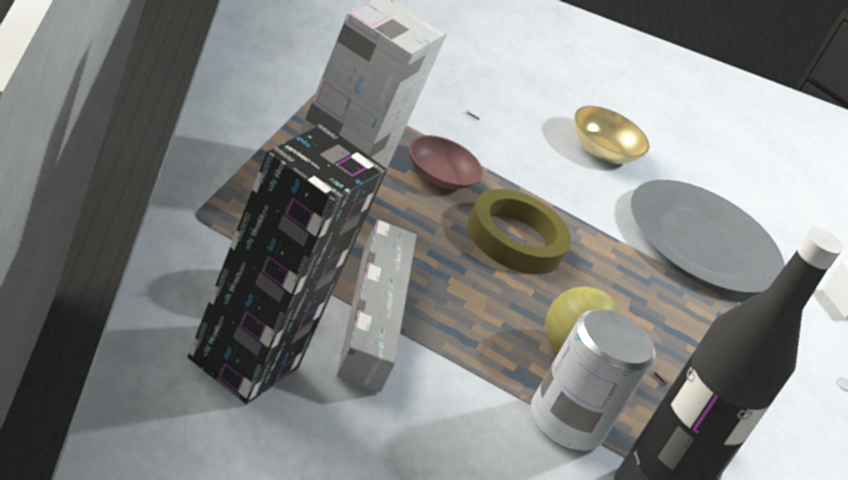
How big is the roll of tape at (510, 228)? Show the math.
Real size ≈ 10.4 cm
Edges: (472, 209), (564, 255)
Size in the image = √((564 - 472)² + (255 - 209)²) = 103 px
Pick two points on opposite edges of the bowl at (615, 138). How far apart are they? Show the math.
Real size ≈ 9.1 cm
Edges: (574, 118), (644, 153)
Size in the image = √((644 - 574)² + (153 - 118)²) = 78 px
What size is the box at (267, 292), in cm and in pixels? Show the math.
Real size ≈ 23.2 cm
Edges: (225, 387), (338, 134)
Size in the image = √((338 - 225)² + (387 - 134)²) = 277 px
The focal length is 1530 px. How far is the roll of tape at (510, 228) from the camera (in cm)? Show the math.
Depth = focal length × real size / size in the image = 1530 × 10.4 / 103 = 154.5 cm
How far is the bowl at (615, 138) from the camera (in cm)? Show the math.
Depth = focal length × real size / size in the image = 1530 × 9.1 / 78 = 178.5 cm
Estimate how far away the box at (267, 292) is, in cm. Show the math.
Depth = focal length × real size / size in the image = 1530 × 23.2 / 277 = 128.1 cm
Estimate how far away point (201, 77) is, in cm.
159.9
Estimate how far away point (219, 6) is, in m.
1.726
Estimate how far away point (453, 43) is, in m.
1.866
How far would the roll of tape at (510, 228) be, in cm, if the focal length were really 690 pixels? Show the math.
Depth = focal length × real size / size in the image = 690 × 10.4 / 103 = 69.7 cm
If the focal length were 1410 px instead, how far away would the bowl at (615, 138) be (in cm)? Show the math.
Depth = focal length × real size / size in the image = 1410 × 9.1 / 78 = 164.5 cm
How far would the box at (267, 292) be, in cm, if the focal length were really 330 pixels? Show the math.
Depth = focal length × real size / size in the image = 330 × 23.2 / 277 = 27.6 cm
